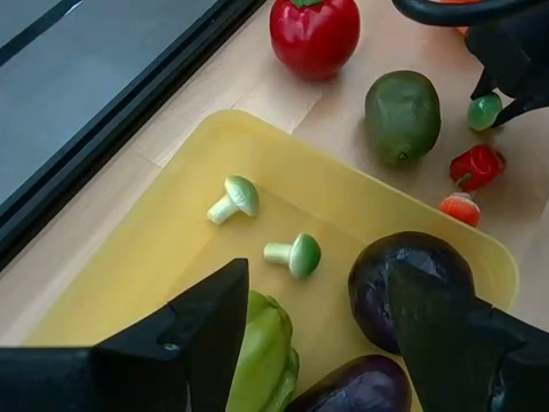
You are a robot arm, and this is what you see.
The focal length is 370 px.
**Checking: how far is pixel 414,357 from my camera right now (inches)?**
The depth is 3.4 inches.

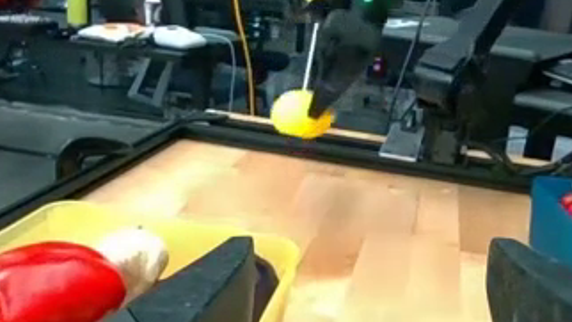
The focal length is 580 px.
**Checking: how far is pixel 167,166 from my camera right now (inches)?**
The depth is 28.0 inches.

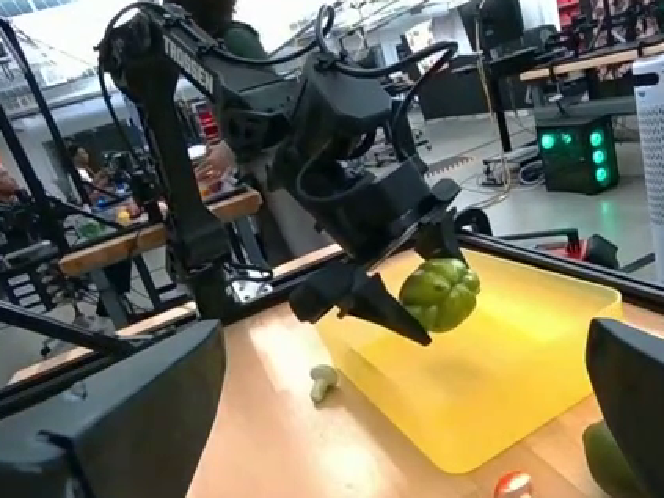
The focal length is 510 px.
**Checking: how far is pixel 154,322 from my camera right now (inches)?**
The depth is 33.4 inches.

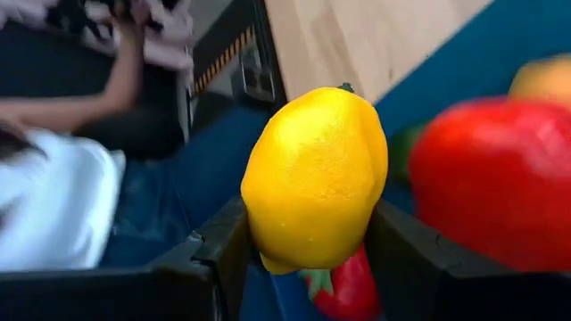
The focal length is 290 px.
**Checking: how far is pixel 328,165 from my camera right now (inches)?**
The depth is 3.4 inches.

